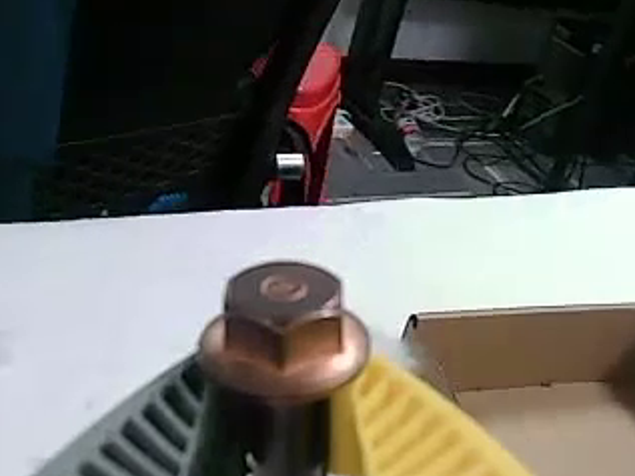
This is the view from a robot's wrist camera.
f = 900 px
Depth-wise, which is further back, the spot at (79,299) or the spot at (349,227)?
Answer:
The spot at (349,227).
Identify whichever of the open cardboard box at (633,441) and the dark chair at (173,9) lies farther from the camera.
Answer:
The dark chair.
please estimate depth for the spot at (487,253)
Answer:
Approximately 0.567m.
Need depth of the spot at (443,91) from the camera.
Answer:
Approximately 2.607m.
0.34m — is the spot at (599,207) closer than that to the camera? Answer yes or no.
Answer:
No.
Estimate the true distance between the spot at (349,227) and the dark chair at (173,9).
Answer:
Approximately 0.213m.
